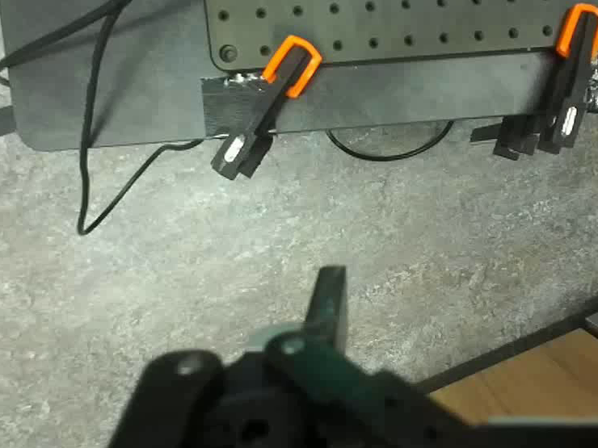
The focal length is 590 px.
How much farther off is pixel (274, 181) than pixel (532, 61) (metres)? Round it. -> 0.79
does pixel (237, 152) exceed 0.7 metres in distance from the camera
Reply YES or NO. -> NO
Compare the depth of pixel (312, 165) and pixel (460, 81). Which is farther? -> pixel (312, 165)
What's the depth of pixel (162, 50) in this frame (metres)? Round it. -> 0.45
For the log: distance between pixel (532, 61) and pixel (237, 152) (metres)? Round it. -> 0.23
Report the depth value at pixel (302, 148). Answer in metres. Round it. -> 1.21
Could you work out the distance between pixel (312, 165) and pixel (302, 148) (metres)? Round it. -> 0.04
